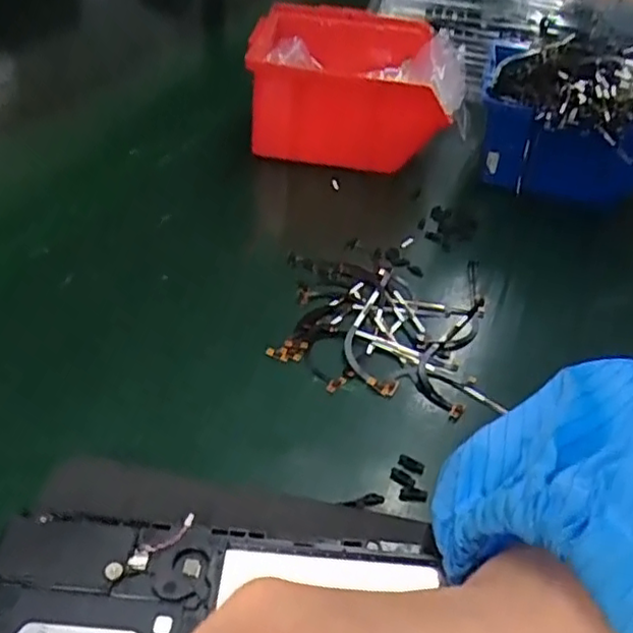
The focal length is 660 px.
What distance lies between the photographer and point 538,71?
42.9 centimetres

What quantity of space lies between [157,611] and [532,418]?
0.124 m

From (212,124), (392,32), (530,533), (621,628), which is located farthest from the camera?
(212,124)

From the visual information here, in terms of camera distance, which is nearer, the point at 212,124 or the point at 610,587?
the point at 610,587

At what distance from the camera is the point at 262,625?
5.15 inches

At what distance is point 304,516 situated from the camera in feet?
0.719

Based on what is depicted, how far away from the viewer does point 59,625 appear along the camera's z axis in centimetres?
18.5

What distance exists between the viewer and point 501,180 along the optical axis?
42.5 centimetres

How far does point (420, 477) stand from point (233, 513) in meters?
0.081

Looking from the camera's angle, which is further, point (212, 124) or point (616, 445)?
point (212, 124)

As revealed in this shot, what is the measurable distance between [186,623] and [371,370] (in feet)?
0.487

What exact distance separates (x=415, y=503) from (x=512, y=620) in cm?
10.6

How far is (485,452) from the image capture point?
20.4 centimetres

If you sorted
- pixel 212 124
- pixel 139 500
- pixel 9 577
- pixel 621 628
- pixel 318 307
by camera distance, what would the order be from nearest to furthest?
1. pixel 621 628
2. pixel 9 577
3. pixel 139 500
4. pixel 318 307
5. pixel 212 124

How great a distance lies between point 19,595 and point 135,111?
1.332 m

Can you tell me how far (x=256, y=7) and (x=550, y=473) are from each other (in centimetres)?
137.8

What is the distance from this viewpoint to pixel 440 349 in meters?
0.318

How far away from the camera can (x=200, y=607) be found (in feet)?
0.623

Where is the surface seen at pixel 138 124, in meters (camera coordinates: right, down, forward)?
(-0.364, -0.393, 1.370)

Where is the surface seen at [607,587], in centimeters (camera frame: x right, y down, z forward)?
(6.4, 6.0, 14.4)

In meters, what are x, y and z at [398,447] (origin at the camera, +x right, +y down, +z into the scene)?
(0.034, 0.054, 0.274)

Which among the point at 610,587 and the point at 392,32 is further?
the point at 392,32

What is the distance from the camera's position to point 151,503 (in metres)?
0.217
